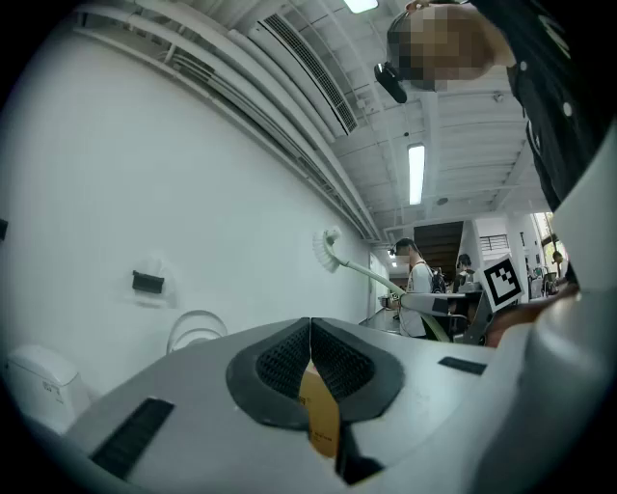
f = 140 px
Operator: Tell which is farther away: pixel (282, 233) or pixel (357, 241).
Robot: Pixel (357, 241), by depth.
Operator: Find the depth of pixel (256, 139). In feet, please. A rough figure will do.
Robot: Maybe 4 feet.
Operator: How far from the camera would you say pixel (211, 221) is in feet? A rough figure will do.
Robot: Around 3 feet.
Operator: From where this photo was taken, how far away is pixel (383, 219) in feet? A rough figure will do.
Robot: Maybe 12 feet.
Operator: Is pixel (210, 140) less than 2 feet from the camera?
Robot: nope
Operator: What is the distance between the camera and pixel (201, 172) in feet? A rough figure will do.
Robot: I'd estimate 3 feet.
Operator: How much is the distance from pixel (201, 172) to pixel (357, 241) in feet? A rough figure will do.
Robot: That's roughly 12 feet.
